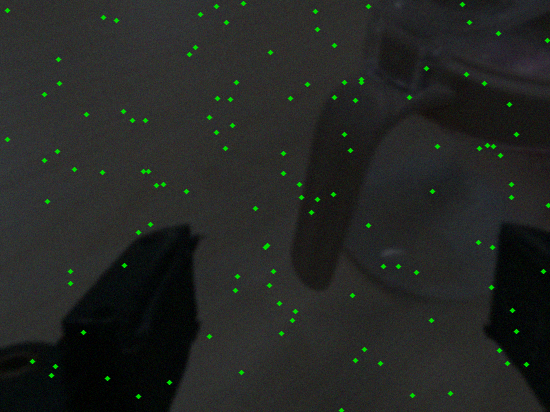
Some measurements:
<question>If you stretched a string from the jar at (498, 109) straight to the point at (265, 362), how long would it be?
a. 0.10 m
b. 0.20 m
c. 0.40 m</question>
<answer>a. 0.10 m</answer>
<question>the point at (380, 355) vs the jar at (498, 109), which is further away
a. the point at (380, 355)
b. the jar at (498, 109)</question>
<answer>a. the point at (380, 355)</answer>
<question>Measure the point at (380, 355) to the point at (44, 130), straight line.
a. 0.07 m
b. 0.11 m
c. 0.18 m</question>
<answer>c. 0.18 m</answer>
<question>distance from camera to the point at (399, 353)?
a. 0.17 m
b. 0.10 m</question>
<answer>a. 0.17 m</answer>
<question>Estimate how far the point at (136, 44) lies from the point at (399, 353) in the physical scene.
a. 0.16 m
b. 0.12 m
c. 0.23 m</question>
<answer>c. 0.23 m</answer>
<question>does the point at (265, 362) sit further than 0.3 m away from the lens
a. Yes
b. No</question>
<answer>b. No</answer>
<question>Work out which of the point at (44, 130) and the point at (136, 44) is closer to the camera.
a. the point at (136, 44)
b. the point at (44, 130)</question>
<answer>b. the point at (44, 130)</answer>
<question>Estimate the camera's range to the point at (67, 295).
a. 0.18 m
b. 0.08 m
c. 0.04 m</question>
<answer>a. 0.18 m</answer>
